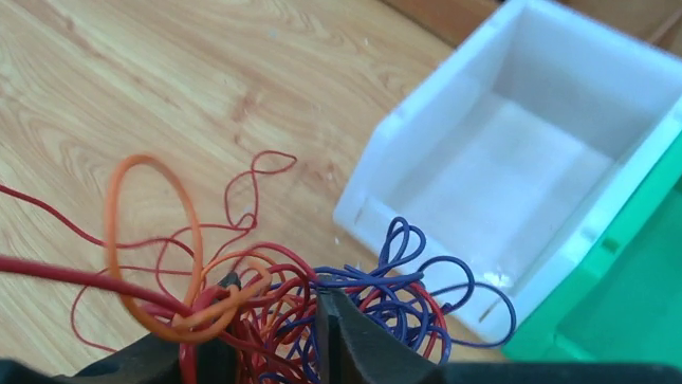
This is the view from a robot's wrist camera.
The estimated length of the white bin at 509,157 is 16.9 centimeters.
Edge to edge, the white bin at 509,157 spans 12.1 centimeters.
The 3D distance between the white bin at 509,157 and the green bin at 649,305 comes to 12.5 centimeters.
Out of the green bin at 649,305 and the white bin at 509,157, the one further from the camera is the white bin.
